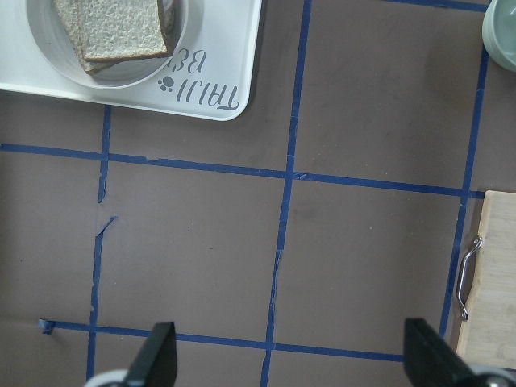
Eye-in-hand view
To grasp the bread at (121, 30), the jaws have to slide left.
Only counting the approach direction, the bread at (121, 30) is forward of the fingertip plane by 276 mm.
In the end effector's frame, the bread at (121, 30)'s up/down displacement from the approach line is 213 mm up.
